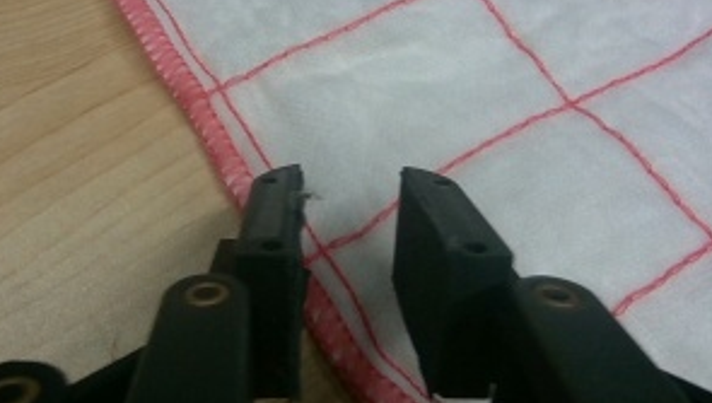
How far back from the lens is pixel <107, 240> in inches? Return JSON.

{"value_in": 4.2}

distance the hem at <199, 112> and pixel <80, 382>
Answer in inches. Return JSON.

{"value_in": 3.1}

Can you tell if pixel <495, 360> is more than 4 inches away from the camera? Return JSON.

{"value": false}

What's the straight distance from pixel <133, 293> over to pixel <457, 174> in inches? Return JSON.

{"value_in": 3.1}

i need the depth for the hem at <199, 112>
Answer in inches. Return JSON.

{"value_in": 5.0}

